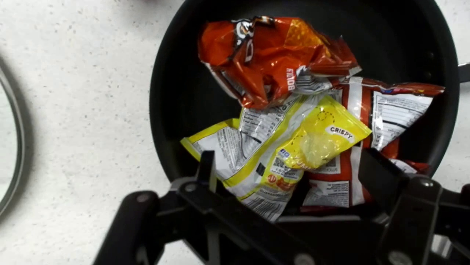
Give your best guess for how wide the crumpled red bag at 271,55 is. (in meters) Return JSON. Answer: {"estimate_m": 0.064}
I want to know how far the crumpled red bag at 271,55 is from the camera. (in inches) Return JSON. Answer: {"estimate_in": 8.2}
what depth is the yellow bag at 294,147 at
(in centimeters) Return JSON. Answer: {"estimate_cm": 24.8}
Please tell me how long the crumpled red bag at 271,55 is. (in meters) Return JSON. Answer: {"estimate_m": 0.119}
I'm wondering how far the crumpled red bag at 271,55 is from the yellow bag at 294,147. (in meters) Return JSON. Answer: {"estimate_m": 0.088}
